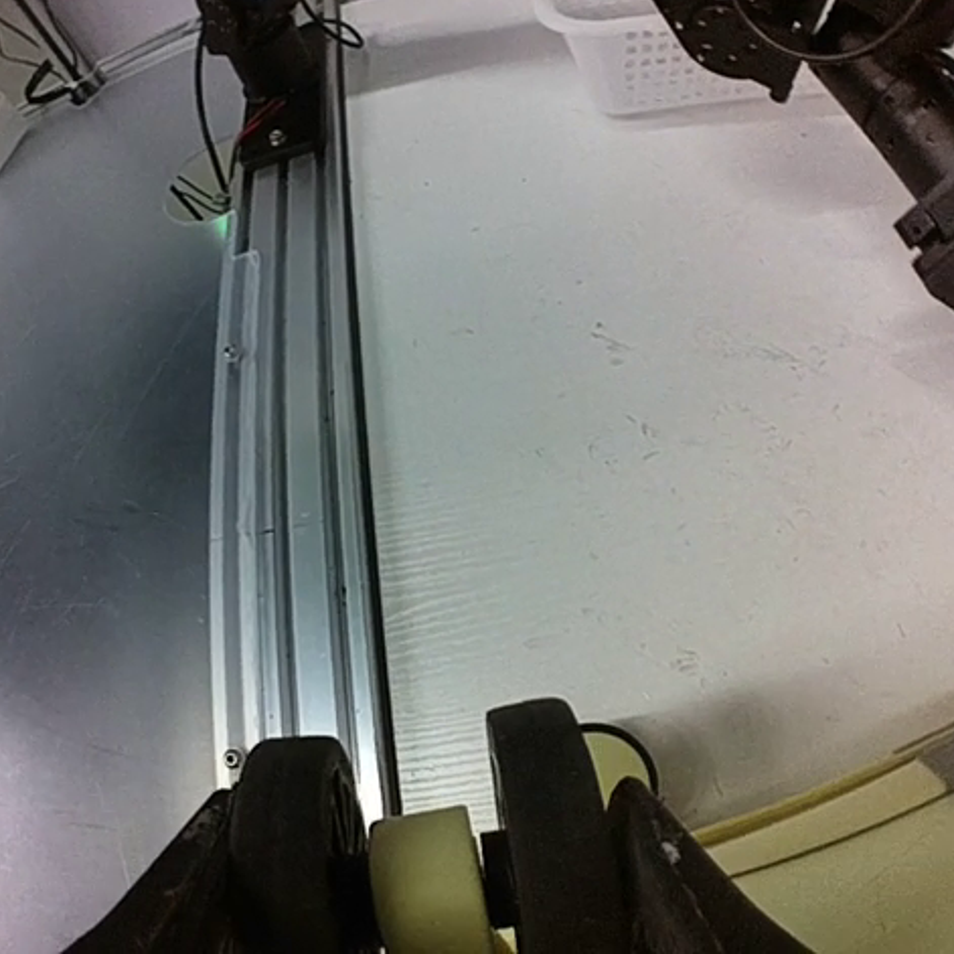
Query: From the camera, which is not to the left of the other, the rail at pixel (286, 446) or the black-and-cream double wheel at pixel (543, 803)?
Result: the black-and-cream double wheel
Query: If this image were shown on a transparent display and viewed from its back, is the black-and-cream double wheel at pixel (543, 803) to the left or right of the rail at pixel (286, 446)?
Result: left
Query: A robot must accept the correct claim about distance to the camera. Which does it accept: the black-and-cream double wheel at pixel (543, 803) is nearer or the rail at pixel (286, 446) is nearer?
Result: the black-and-cream double wheel is nearer
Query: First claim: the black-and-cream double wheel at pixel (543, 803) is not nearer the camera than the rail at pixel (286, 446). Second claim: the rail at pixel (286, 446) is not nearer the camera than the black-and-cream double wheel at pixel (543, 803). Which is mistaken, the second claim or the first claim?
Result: the first claim
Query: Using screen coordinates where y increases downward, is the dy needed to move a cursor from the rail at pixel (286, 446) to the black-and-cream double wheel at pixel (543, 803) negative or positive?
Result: positive
